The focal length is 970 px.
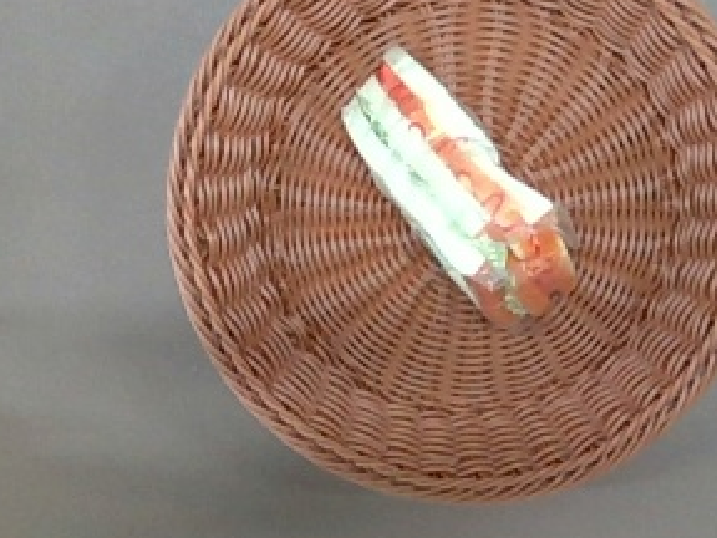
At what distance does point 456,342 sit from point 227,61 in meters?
0.187

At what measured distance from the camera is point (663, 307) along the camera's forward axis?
49.9 cm

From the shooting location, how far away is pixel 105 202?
54.7 cm

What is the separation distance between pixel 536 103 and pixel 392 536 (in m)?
0.260

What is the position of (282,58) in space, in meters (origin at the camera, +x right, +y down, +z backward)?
(-0.037, -0.104, -0.498)

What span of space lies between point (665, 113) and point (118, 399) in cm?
34.2

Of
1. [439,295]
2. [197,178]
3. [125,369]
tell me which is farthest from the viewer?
[125,369]

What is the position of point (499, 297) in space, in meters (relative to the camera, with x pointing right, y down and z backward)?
(0.060, 0.013, -0.405)

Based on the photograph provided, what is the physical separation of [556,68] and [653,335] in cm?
14.7

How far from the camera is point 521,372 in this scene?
1.714 feet

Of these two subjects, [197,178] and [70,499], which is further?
[70,499]

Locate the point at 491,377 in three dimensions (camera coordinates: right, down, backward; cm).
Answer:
(7.4, 6.0, -52.4)

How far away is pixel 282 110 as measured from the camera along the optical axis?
51.6cm

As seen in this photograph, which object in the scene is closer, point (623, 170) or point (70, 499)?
point (623, 170)

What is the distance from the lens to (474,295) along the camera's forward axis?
0.414m

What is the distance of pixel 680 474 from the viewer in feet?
1.756

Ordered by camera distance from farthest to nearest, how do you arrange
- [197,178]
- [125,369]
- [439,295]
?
[125,369], [439,295], [197,178]

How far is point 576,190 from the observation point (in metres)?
0.503

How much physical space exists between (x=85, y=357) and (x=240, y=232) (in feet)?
0.414

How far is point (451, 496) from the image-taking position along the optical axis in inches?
19.26

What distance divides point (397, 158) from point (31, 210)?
224 mm

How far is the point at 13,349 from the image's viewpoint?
56.6 centimetres

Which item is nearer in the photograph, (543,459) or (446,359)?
(543,459)
